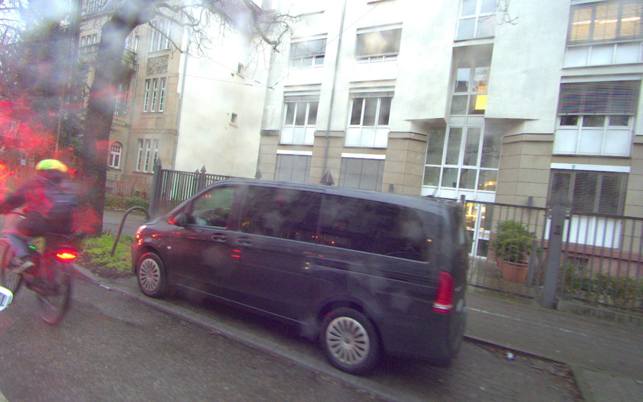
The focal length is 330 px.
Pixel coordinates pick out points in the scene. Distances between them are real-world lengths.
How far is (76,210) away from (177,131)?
2004cm

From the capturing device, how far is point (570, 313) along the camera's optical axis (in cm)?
640

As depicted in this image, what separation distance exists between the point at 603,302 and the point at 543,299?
2.05 meters

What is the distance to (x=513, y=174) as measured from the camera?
1237 cm

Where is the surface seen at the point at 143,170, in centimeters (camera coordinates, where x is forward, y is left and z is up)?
(2267, 1232, 260)

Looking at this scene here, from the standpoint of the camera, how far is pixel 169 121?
847 inches

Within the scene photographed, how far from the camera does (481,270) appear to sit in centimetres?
728

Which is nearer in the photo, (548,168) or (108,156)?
(108,156)

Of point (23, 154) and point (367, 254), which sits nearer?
point (367, 254)

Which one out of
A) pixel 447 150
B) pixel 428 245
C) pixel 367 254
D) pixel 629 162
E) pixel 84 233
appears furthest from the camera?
pixel 447 150

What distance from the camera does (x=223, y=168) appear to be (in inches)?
1010

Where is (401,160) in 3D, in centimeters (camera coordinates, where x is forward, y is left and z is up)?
(1421, -337, 204)

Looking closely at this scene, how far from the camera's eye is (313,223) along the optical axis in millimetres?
3746

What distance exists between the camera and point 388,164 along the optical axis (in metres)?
14.5

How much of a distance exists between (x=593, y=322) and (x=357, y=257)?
18.4ft

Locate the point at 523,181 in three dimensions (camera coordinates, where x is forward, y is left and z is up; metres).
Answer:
(12.09, -7.34, 1.01)

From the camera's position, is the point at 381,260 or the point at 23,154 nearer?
the point at 381,260

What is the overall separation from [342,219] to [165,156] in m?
21.1

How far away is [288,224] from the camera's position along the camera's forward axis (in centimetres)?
380

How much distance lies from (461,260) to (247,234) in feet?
7.89

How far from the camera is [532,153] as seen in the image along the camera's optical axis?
12001mm

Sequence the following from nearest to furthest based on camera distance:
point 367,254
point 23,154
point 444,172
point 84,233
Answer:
point 367,254 < point 84,233 < point 444,172 < point 23,154

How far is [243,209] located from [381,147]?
1159 cm
